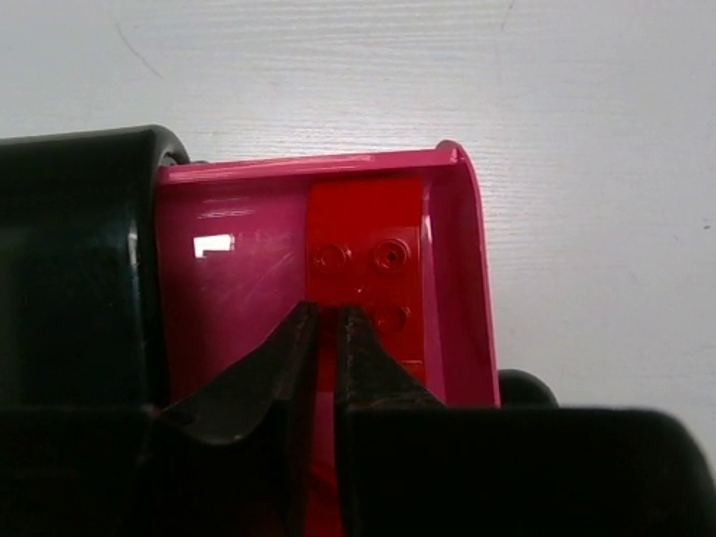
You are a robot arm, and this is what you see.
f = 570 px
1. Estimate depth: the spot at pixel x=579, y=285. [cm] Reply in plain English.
The spot at pixel x=579, y=285 sits about 32.8 cm away.
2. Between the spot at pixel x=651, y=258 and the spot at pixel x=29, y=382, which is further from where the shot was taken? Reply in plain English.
The spot at pixel x=651, y=258 is the farther one.
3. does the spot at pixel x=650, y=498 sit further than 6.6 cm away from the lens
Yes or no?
no
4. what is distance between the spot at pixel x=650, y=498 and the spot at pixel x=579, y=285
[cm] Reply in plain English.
Somewhere around 31.6 cm.
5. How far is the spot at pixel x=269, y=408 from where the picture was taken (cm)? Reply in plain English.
8.0 cm or so.
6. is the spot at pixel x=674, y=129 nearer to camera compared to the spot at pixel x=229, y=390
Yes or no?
no
